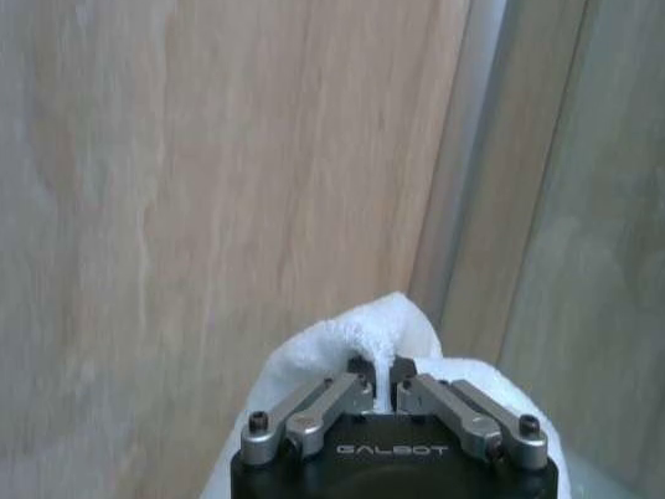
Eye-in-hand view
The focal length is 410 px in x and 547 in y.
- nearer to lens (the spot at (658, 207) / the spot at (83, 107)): The spot at (83, 107)
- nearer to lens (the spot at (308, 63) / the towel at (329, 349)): The towel at (329, 349)
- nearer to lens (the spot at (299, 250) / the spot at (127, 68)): The spot at (127, 68)
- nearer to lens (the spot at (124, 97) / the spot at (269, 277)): The spot at (124, 97)
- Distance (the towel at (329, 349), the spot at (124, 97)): 15.0 centimeters
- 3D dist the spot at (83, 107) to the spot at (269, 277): 17.1 centimeters
